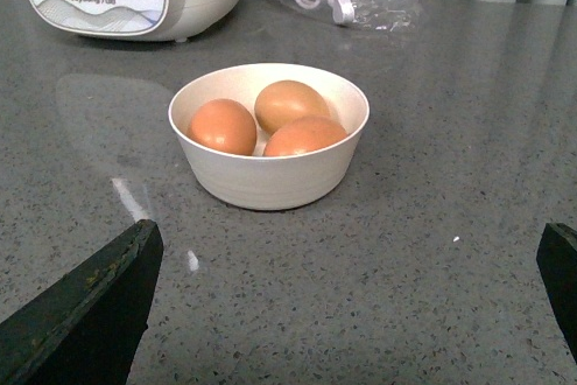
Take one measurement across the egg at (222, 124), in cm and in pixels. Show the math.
Actual size ≈ 4.1 cm
Opposite edges: (192, 114), (256, 136)
Size in pixels = √((256 - 192)² + (136 - 114)²) = 68 px
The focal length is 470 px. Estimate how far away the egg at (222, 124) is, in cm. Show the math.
Depth = focal length × actual size / size in pixels = 470 × 4.1 / 68 = 28.3 cm
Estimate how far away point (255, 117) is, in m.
0.319
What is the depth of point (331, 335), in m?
0.200
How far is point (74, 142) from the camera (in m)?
0.331
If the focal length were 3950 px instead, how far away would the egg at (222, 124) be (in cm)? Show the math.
Depth = focal length × actual size / size in pixels = 3950 × 4.1 / 68 = 238.2 cm
